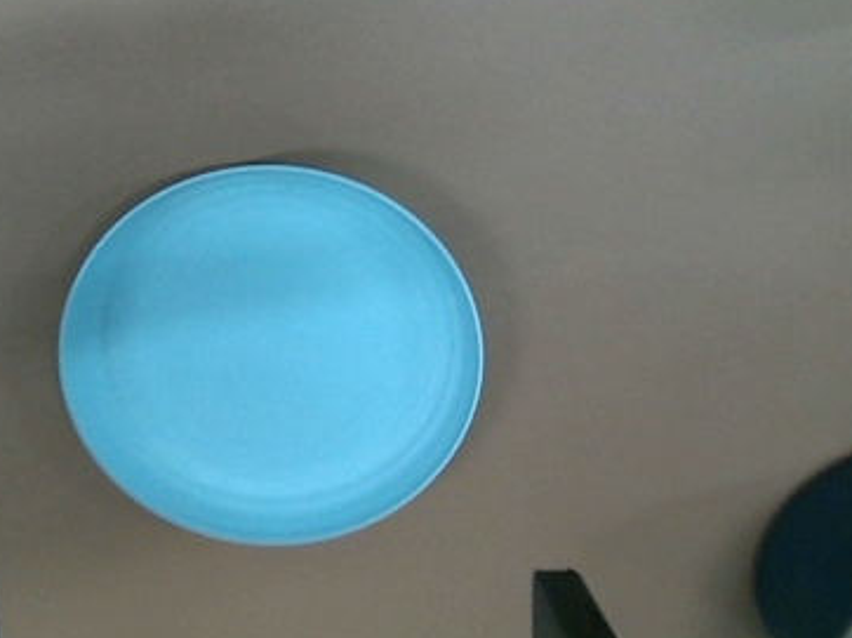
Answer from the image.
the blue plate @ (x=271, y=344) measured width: 8.0 inches
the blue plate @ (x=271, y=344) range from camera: 17.6 inches
